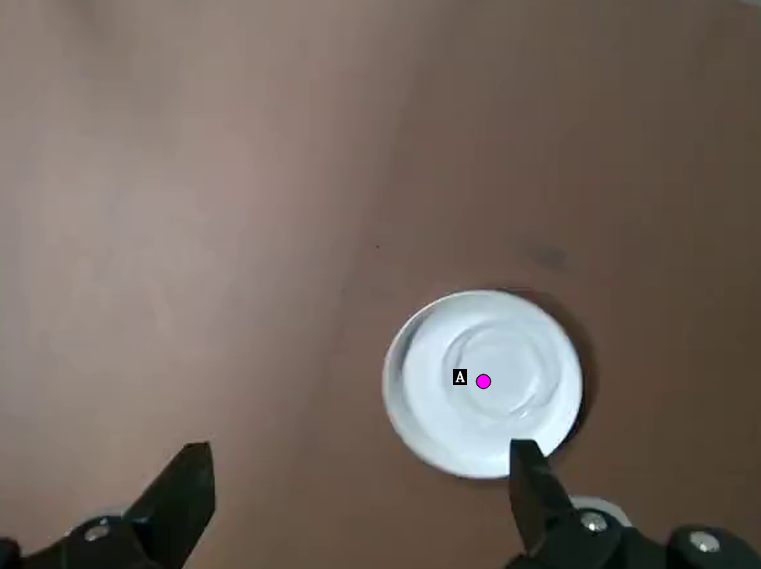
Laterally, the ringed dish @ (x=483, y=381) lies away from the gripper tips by 0.095 m to the right.
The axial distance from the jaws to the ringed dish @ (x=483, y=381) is 0.329 m.
